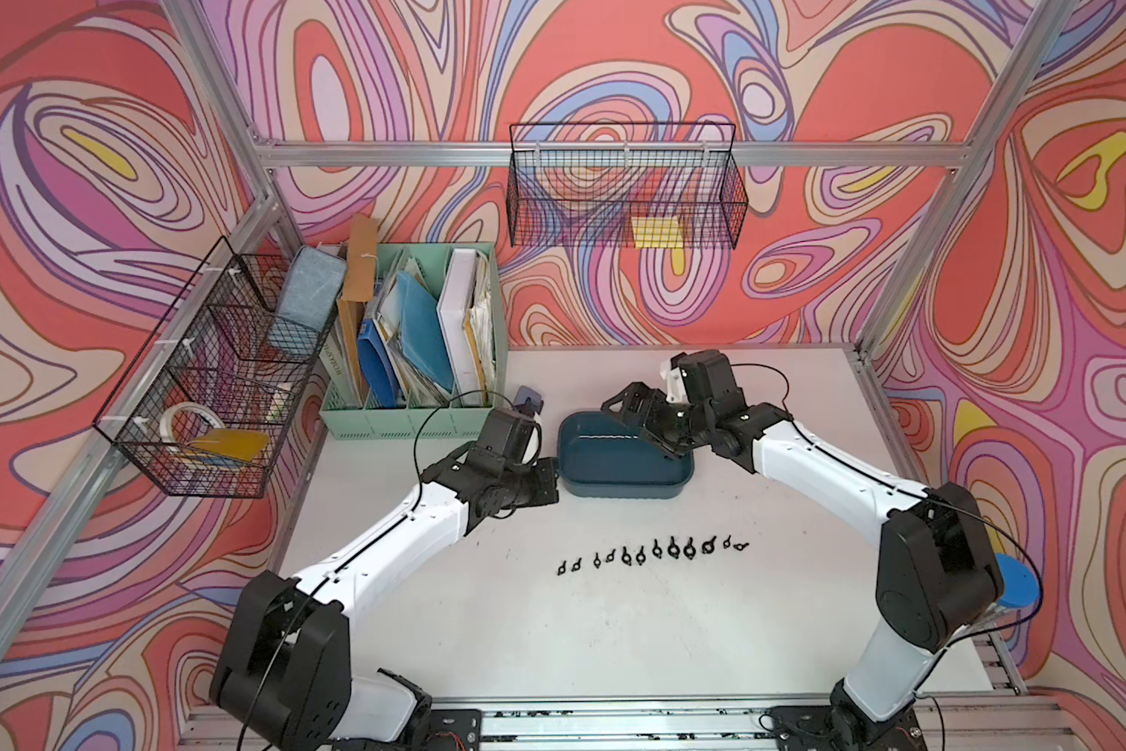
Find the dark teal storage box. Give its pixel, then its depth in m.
(597, 458), 1.043 m
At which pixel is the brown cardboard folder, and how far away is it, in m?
(359, 288), 0.857 m
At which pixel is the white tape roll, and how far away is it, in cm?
(186, 406), 71.5 cm
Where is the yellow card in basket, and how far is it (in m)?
(244, 445), 0.689 m
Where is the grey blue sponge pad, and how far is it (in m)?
(315, 276), 0.820 m
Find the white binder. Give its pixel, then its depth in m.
(466, 297), 0.943 m
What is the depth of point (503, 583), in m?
0.907
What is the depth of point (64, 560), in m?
0.553
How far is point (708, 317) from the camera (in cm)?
121.3
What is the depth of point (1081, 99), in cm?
73.3
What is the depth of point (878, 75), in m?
0.845
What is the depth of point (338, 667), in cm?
43.1
